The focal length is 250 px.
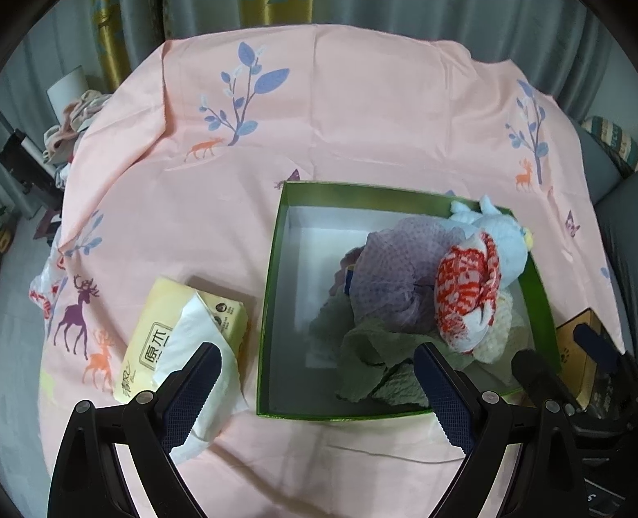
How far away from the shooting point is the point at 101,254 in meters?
0.247

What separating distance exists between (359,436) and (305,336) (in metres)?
0.103

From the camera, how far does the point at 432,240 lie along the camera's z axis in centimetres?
16.0

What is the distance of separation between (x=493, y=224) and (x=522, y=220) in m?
0.233

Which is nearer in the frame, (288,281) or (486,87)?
(288,281)

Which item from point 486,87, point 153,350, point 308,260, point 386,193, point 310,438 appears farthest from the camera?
point 486,87

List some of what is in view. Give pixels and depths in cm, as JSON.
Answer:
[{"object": "tissue pack", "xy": [185, 342], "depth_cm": 15.7}]

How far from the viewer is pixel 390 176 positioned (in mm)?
347

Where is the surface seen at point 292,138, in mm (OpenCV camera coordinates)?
(-43, -200, 383)

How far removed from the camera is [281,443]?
168 millimetres

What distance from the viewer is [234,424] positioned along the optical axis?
174 millimetres

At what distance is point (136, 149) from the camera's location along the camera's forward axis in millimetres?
343

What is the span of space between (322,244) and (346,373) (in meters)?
0.159

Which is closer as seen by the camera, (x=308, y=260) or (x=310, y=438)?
(x=310, y=438)

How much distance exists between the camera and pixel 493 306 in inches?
4.45

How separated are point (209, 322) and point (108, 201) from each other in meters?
0.329

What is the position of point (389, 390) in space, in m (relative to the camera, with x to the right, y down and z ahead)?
(0.044, 0.081, 0.137)

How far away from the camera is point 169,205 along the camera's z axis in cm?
29.3
